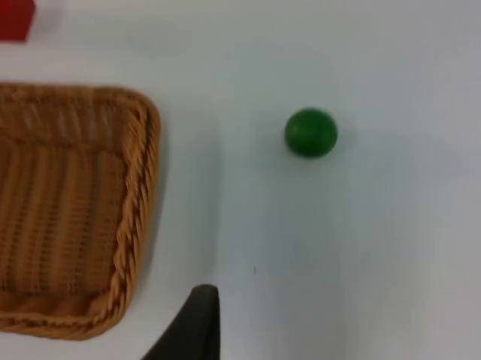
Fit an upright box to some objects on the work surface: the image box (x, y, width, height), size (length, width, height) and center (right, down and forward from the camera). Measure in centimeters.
- green ball: [285, 109, 53, 49]; [4.2, 3.6, 3.5]; [6.0, -3.5, 39.4] cm

